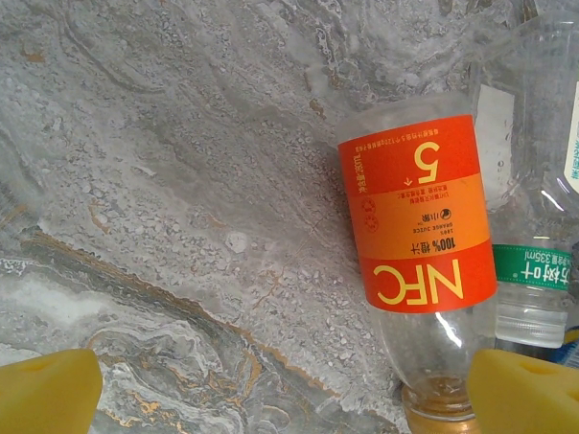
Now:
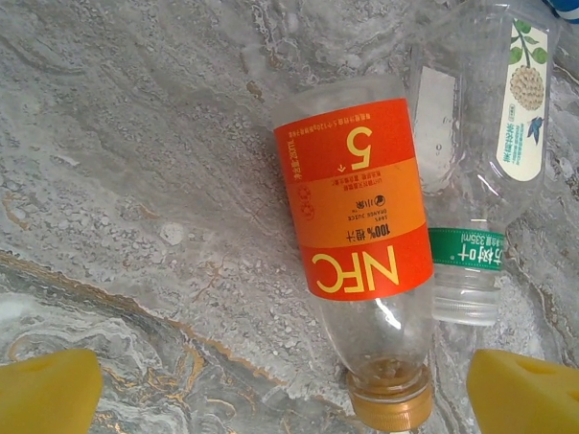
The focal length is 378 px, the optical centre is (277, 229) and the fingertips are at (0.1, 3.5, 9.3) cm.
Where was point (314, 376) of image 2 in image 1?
[368, 390]
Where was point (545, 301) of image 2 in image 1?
out of view
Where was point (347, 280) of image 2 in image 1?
[410, 292]
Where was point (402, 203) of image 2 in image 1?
[468, 217]
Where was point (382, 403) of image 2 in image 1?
[440, 421]
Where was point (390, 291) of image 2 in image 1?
[454, 305]
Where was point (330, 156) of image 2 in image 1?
[396, 170]
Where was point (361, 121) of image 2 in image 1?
[429, 136]
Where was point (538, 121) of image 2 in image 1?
out of view
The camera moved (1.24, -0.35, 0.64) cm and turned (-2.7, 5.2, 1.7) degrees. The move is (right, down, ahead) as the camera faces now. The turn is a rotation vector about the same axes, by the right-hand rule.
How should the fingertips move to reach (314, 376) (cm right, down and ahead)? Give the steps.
Match in image 1: (368, 390)
Lens distortion: small
With the camera's turn undone = (368, 390) rotated by (2.7, -5.2, -1.7) degrees = (335, 365)
Disparity in x = 335 - 314 = 21 px
Pixels from centre = 335 - 277 = 58 px
Depth = (focal length × move right - pixels from centre × move ahead) / disparity = (378 × 1.24 - 58 × 0.64) / 21 = (468.72 - 37.12) / 21 = 431.6 / 21 = 20.6 cm
Right of the camera = (x - centre x) × depth / focal length = (314 - 277) × 20.6 / 378 = 2.0 cm
Down from the camera = (y - centre y) × depth / focal length = (376 - 229) × 20.6 / 378 = 8.0 cm
From the fingertips = (right, down, depth) - fingertips = (2.0, 8.0, 20.6) - (0.1, 3.5, 9.3) = (1.9, 4.5, 11.3) cm
Is that point where the fingertips would close? no
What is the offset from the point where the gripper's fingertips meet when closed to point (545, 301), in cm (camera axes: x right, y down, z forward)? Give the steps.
Match in image 1: out of view, so can't triangulate
Estimated depth ≈ 27.2 cm
Right of the camera ≈ 19.6 cm
Down from the camera ≈ 5.2 cm
From the fingertips = (right, down, depth) - fingertips = (19.6, 5.2, 27.2) - (0.1, 3.5, 9.3) = (19.5, 1.7, 17.9) cm
Is that point where the fingertips would close? no
